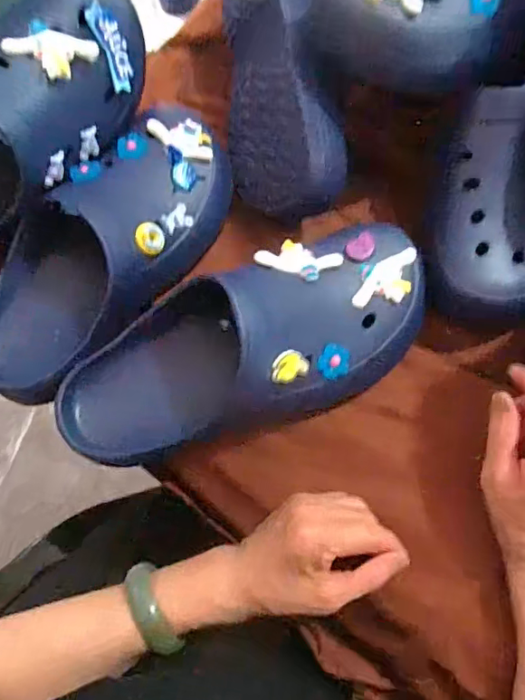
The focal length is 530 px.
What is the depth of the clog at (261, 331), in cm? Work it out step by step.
Opposite edges: (54, 404), (425, 292)
True size ≈ 28.6 cm
Apparent size = √((425 - 54)² + (404 - 292)²) = 388 px
Distance = focal length · true size / apparent size = 530 · 28.6 / 388 = 39.1 cm
